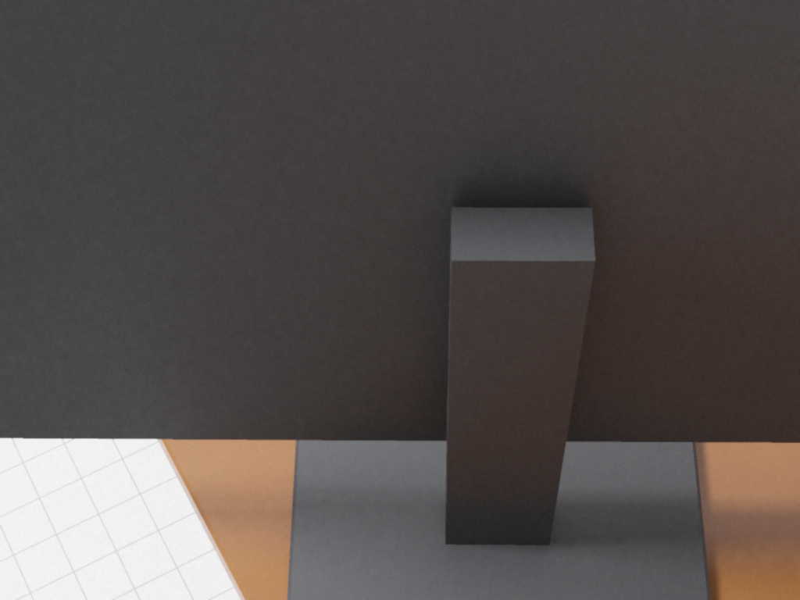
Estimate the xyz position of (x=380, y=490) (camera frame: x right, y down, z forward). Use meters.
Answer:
(-0.010, 0.103, 0.846)

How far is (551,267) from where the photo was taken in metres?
0.603

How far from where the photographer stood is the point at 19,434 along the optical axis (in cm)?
78.6

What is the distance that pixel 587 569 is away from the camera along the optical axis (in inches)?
32.25

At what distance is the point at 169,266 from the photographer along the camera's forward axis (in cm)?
65.4

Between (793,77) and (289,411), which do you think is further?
(289,411)

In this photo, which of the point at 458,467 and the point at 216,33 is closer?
the point at 216,33

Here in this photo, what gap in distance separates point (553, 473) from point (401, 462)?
12.4cm

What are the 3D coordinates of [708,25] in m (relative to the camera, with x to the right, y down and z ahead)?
(0.104, -0.092, 0.526)

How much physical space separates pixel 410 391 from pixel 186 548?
0.953 metres

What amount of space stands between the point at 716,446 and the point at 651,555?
0.268 feet

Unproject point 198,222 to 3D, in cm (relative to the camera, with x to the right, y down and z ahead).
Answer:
(-8.1, -3.1, 62.7)

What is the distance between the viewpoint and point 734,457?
0.864 metres

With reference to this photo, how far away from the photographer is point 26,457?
1.702 m

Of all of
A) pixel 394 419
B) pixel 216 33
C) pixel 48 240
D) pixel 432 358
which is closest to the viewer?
pixel 216 33

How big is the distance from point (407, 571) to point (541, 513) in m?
0.081

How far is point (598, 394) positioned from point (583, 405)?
0.49 inches

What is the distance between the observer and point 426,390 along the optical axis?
741 millimetres

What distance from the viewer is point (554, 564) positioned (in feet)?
2.694

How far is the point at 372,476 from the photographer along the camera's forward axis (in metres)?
0.850

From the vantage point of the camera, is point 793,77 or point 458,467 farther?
point 458,467

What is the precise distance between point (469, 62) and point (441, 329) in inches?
7.04

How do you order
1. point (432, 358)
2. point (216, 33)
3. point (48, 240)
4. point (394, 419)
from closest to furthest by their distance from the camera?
point (216, 33)
point (48, 240)
point (432, 358)
point (394, 419)
